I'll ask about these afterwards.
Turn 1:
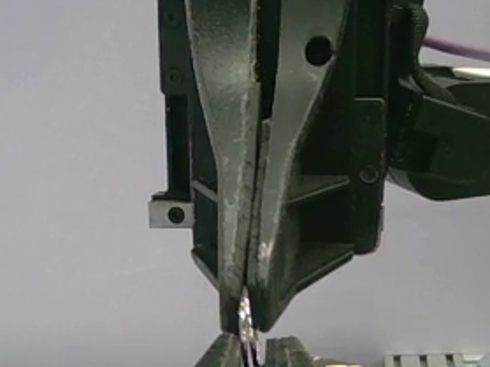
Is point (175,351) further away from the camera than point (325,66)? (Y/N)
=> Y.
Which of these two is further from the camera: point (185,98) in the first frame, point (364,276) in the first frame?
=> Point (364,276) in the first frame.
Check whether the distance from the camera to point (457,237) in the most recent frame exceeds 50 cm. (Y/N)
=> Y.
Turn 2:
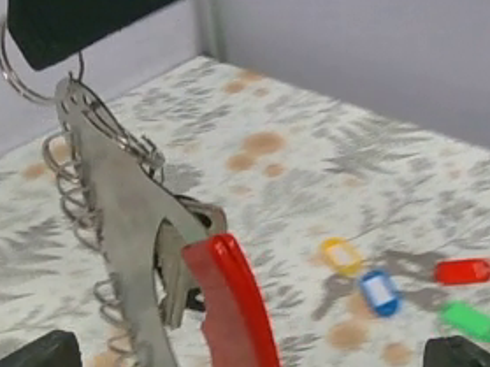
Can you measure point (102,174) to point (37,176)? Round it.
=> 60 cm.
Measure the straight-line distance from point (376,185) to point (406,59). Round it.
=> 19 cm.
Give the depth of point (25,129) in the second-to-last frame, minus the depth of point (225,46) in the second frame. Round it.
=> -23 cm.
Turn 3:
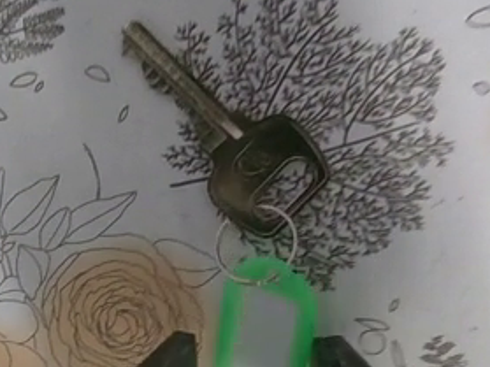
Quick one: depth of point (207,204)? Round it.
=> 15 cm.
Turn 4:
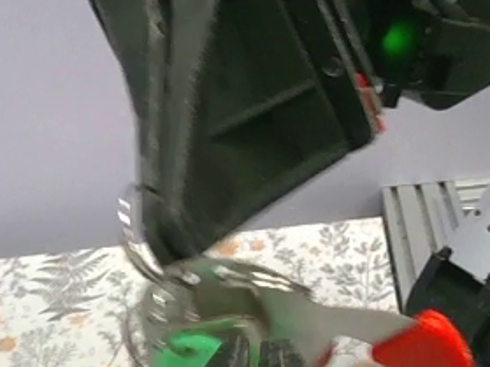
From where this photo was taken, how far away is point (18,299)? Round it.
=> 82 cm.
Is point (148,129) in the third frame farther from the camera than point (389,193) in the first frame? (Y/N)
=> N.
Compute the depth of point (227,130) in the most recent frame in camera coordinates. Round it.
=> 18 cm.
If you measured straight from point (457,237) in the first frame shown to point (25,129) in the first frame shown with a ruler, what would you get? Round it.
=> 48 cm.
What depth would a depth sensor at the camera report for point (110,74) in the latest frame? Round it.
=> 80 cm.
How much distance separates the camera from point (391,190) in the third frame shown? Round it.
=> 15 cm.
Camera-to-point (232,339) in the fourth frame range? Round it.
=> 14 cm.
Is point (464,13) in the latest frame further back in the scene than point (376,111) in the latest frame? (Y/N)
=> Y.
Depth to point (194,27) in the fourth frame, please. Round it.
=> 18 cm.
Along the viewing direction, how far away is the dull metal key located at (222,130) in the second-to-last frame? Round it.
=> 15 cm.
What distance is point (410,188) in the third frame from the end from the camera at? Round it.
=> 64 cm.
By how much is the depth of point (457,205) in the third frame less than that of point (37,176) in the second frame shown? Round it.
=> 59 cm.
